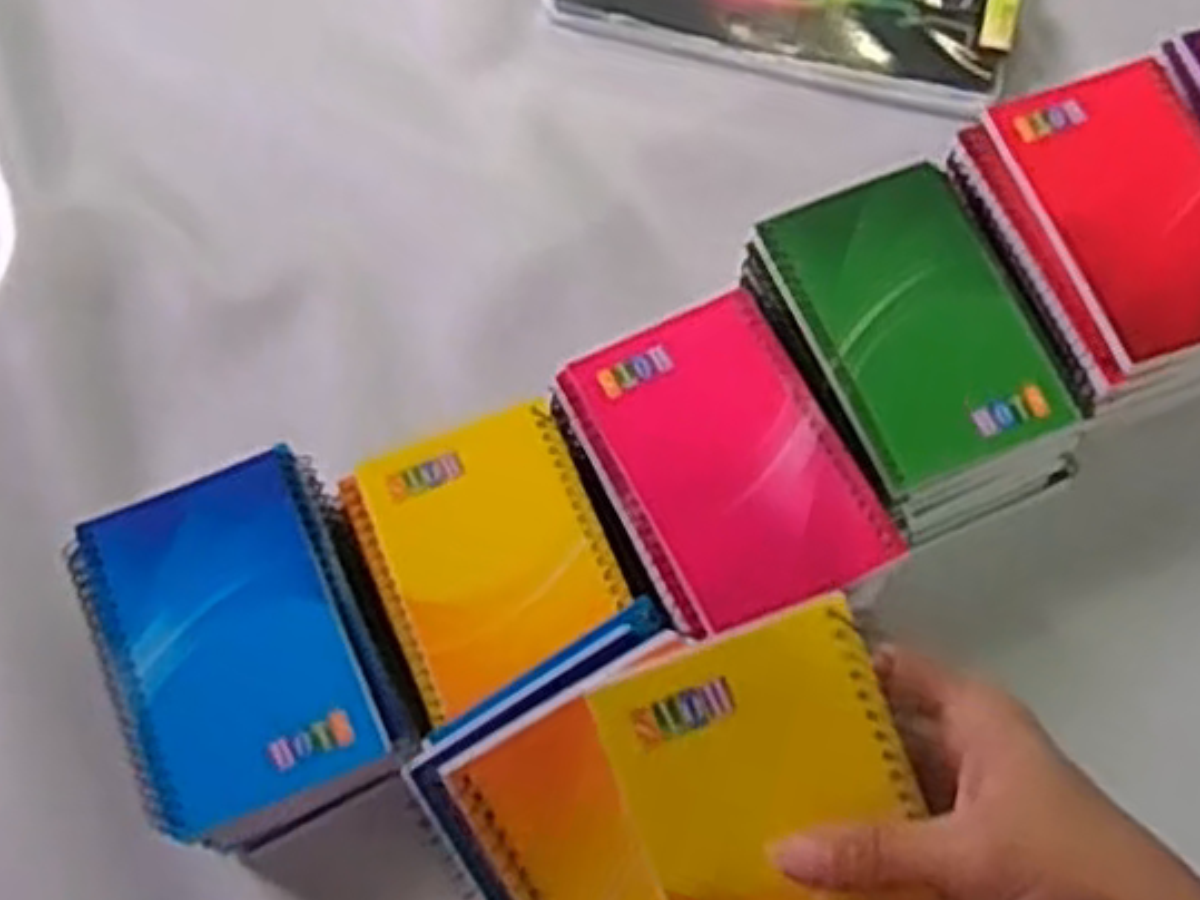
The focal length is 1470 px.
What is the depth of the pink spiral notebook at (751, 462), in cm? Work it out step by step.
Endpoints: (654, 323), (799, 602)
True span ≈ 12.4 cm
Apparent span = √((799 − 654)² + (602 − 323)²) = 314 px
Distance = focal length × true span / apparent span = 1470 × 12.4 / 314 = 58.1 cm
